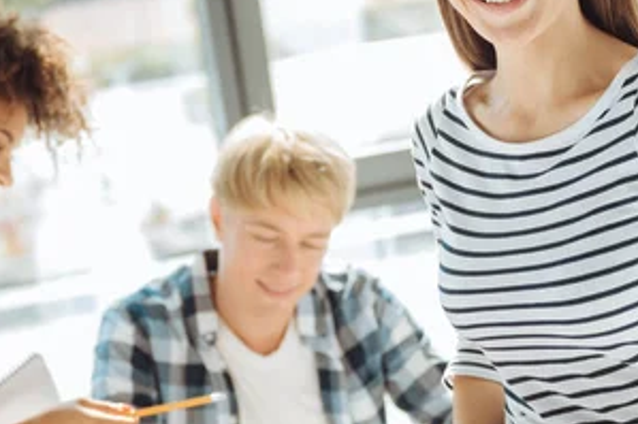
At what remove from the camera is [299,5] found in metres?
3.16

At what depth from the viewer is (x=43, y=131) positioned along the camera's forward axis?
2.10 metres

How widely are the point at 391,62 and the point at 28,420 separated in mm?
1698

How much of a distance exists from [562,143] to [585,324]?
178 millimetres

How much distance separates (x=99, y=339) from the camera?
210 cm

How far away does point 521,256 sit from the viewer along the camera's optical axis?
4.43 feet

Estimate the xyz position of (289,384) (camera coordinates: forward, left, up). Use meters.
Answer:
(2.22, 0.05, -0.29)

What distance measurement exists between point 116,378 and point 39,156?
114cm

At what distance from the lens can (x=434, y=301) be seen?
10.7 feet

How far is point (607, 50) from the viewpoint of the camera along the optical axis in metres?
1.37

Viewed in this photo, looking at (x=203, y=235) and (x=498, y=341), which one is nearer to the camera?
(x=498, y=341)

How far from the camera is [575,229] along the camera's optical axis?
130 centimetres

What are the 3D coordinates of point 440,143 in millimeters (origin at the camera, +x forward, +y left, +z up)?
(1460, -132, 74)

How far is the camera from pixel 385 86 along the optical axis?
3268mm

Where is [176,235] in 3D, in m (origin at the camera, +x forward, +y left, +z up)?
(3.19, 0.34, -0.06)

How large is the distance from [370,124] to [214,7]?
19.1 inches

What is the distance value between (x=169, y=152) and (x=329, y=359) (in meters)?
1.09

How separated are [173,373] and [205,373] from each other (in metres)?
0.05

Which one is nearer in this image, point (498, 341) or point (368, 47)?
point (498, 341)

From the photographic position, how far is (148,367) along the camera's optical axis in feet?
6.91

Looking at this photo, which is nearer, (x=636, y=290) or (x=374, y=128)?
(x=636, y=290)
